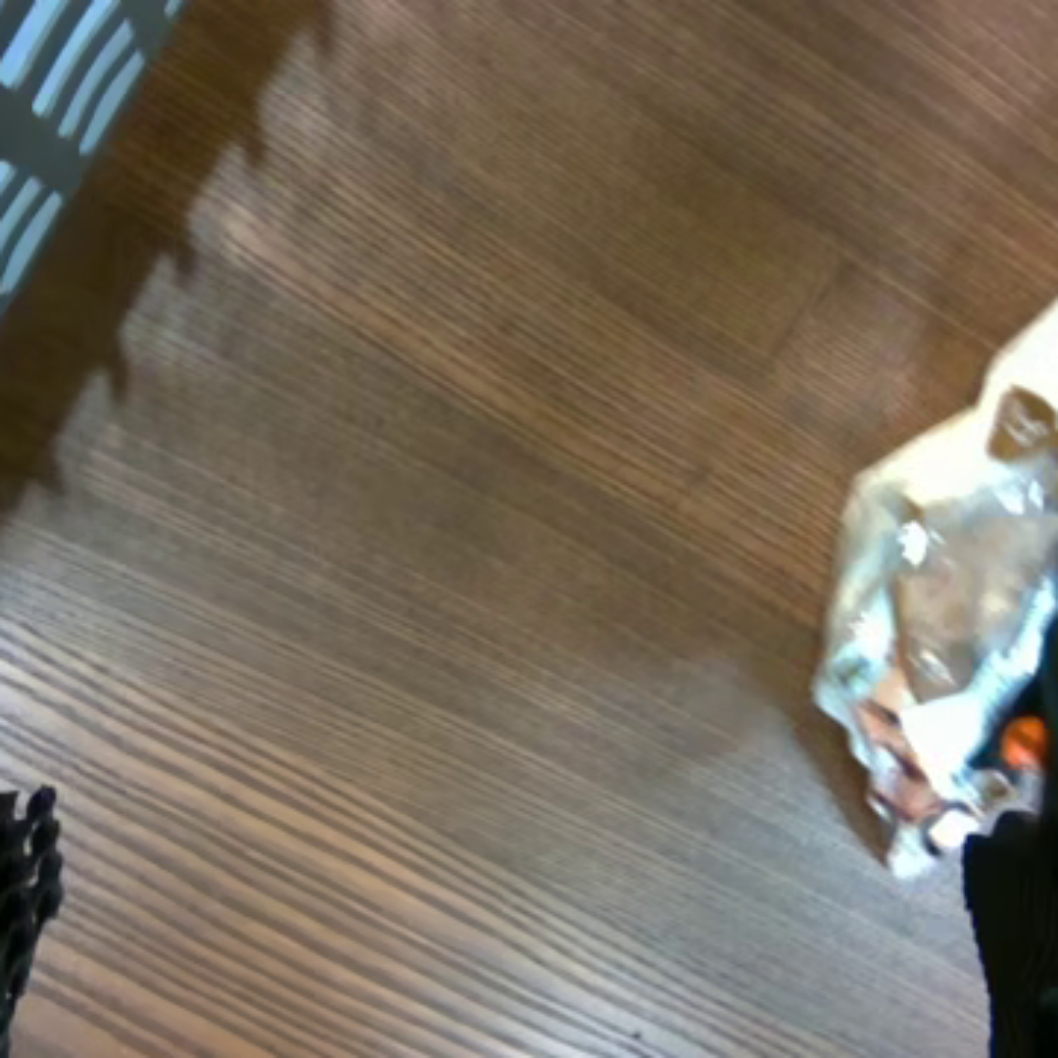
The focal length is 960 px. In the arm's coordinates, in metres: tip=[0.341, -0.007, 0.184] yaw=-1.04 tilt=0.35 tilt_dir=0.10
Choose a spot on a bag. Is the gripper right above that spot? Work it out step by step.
Bag: pixel (930, 662)
Going straight down, the gripper lands at: (402, 552)
Error right in the picture ≈ 0.157 m
Error up in the picture ≈ -0.031 m
Picture right, in the arm's axes = (cos(yaw), sin(yaw)) = (cos(-1.04), sin(-1.04)) = (0.506, -0.862)
Picture up, in the arm's axes = (-sin(yaw), cos(yaw)) = (0.862, 0.506)
Move = error right × picture right + error up × picture up = 0.157 × (0.506, -0.862) + (-0.031) × (0.862, 0.506) = (0.053, -0.151) m
Goal = tip + move = (0.341, -0.007) + (0.053, -0.151) = (0.394, -0.158) m
Distance to move = √(0.053² + (-0.151)²) = 0.160 m
Lined up (within 0.02 m)? 0.160 ≥ 0.02, so no
